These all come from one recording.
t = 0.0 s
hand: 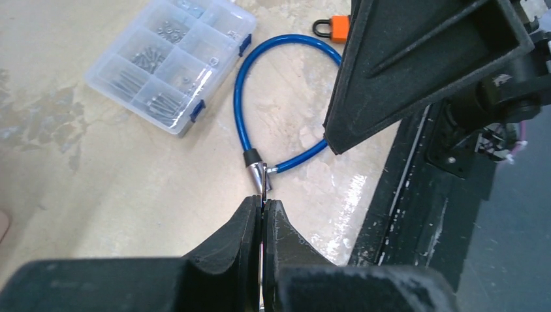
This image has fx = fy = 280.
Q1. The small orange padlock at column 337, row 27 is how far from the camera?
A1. Its depth is about 437 mm.

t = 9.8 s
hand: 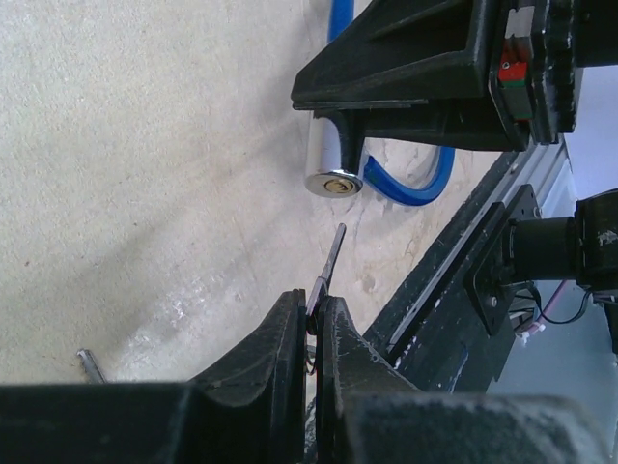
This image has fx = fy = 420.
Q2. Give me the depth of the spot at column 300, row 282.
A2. 238 mm or so.

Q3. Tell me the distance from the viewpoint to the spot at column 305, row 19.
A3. The depth is 257 mm.

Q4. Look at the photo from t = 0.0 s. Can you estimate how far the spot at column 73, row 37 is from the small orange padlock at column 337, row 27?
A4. Looks like 384 mm.

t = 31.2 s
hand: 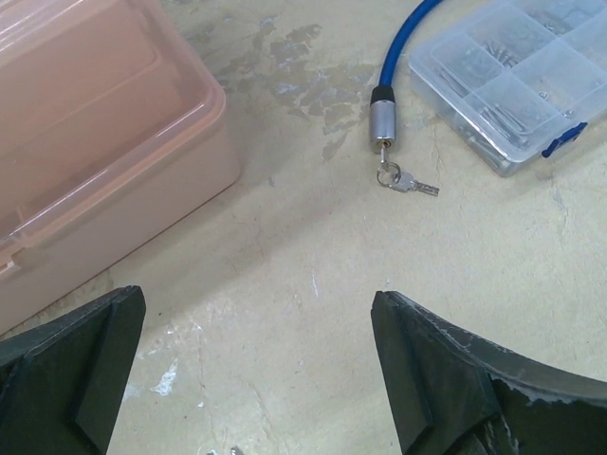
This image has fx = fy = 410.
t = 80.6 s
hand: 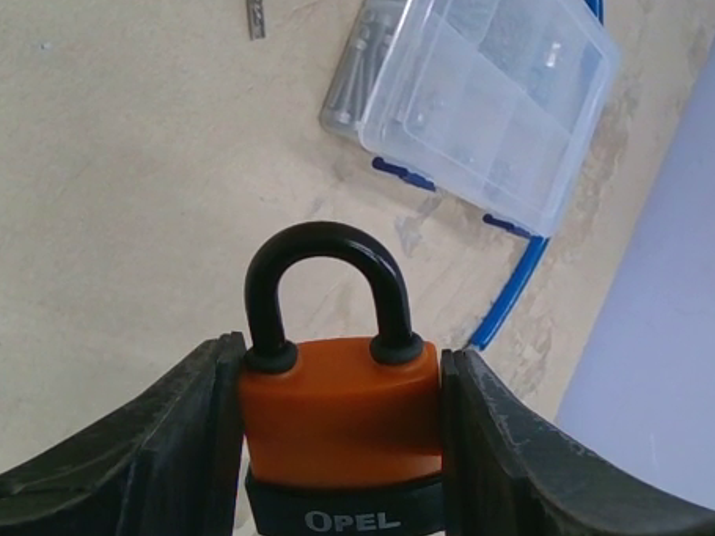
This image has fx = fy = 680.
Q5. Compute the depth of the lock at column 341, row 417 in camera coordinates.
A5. That's 134 mm.

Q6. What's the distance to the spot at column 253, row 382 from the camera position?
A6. Roughly 137 mm.

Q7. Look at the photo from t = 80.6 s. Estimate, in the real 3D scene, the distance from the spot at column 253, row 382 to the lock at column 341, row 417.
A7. Around 19 mm.

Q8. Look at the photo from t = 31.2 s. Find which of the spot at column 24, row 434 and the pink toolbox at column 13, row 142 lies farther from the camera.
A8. I'd go with the pink toolbox at column 13, row 142.

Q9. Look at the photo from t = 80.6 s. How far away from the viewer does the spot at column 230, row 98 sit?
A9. Its depth is about 287 mm.

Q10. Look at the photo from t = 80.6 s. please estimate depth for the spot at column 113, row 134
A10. It's 256 mm away.

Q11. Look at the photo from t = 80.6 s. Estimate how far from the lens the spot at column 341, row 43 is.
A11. It's 320 mm away.

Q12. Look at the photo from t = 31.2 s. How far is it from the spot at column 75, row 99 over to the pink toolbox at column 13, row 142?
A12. Close to 41 mm.

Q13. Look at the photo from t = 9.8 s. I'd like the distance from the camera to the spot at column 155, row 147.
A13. About 187 mm from the camera.

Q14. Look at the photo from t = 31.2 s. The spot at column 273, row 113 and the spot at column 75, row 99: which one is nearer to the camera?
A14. The closer one is the spot at column 75, row 99.

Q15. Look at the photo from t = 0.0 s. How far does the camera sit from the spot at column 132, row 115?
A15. Maybe 378 mm.

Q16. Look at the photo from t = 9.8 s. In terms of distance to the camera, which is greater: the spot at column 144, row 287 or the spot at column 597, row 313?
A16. My answer is the spot at column 597, row 313.

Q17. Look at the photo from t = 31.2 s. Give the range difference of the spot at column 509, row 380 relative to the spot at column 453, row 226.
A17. Looks like -264 mm.

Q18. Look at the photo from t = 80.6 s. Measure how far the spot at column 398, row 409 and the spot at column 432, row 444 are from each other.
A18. Around 12 mm.

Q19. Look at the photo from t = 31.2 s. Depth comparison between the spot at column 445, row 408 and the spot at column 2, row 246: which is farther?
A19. Looks like the spot at column 2, row 246.

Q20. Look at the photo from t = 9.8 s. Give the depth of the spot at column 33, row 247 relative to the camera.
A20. About 154 mm from the camera.

